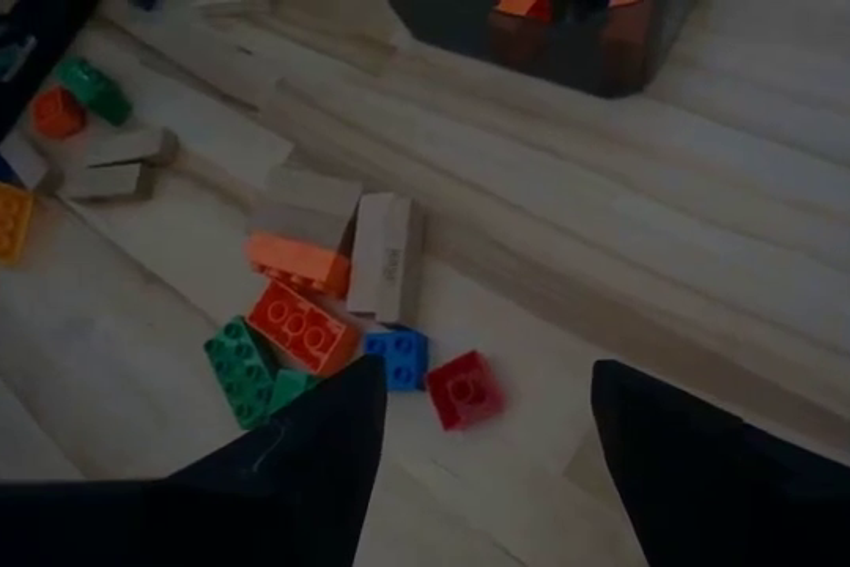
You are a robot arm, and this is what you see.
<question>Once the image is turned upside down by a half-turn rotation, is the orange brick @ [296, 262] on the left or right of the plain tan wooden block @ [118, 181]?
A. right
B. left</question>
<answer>B</answer>
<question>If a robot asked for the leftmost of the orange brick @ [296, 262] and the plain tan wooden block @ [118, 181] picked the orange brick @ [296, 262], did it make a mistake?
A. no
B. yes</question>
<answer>B</answer>
